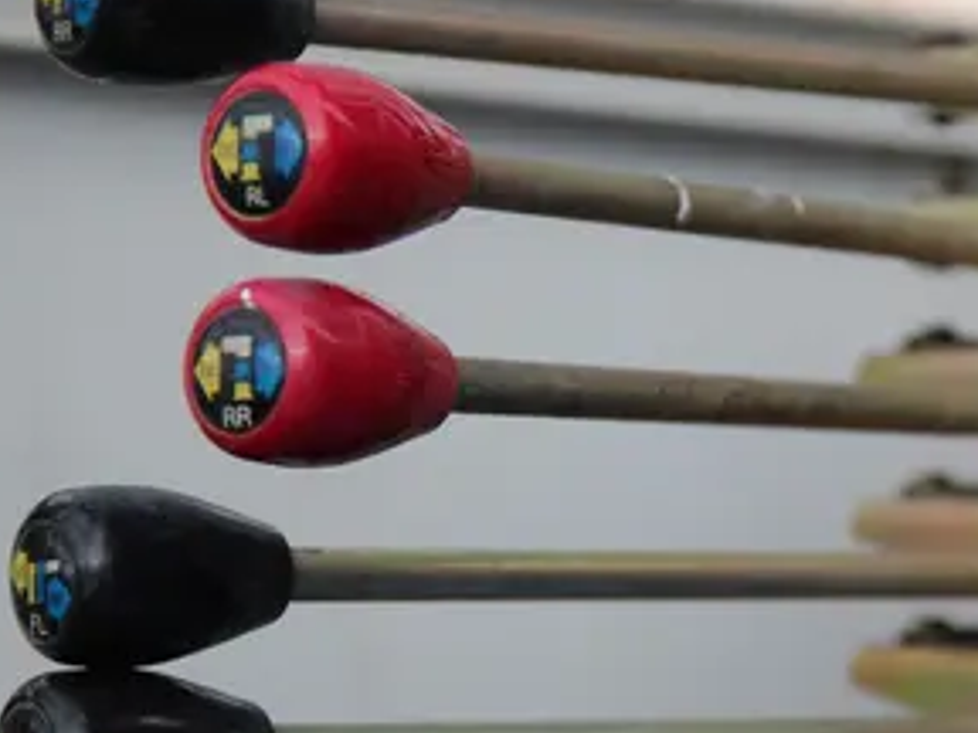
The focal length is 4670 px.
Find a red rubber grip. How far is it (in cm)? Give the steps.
Location: (314, 374)
Edges: (185, 364), (456, 385)
Span in the image = sqrt((456 - 185)^2 + (385 - 364)^2) = 272 px
Actual span: about 5.4 cm
Distance = focal length * actual span / span in the image = 4670 * 5.4 / 272 = 92.7 cm
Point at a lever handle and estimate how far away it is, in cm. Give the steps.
Location: (140, 575)
Edges: (8, 578), (293, 575)
Span in the image = sqrt((293 - 8)^2 + (578 - 575)^2) = 285 px
Actual span: about 5.7 cm
Distance = focal length * actual span / span in the image = 4670 * 5.7 / 285 = 93.4 cm
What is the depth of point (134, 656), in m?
0.94
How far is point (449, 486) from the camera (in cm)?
132.2
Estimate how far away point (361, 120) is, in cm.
93.0
